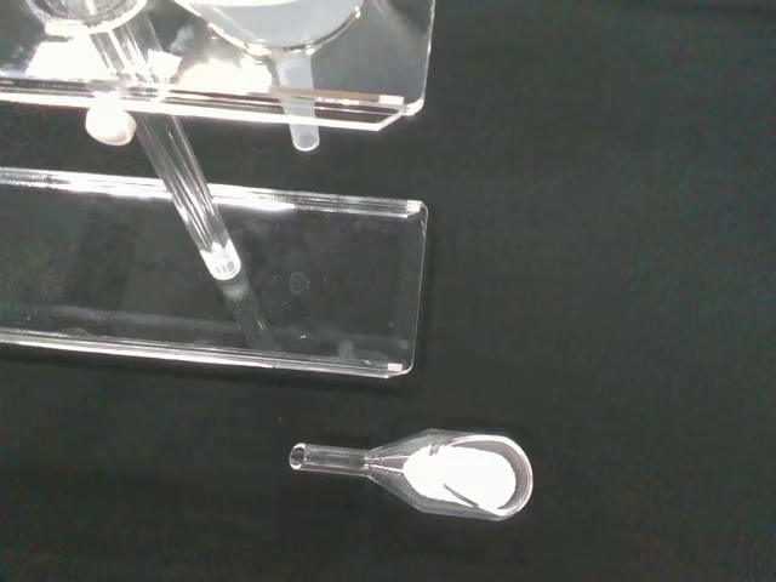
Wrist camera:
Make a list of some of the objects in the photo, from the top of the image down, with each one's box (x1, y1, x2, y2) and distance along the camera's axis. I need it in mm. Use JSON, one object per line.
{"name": "glass weighing funnel", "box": [0, 0, 433, 377], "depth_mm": 381}
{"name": "glass weighing funnel", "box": [290, 429, 534, 520], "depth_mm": 326}
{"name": "white powder", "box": [404, 446, 517, 509], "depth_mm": 325}

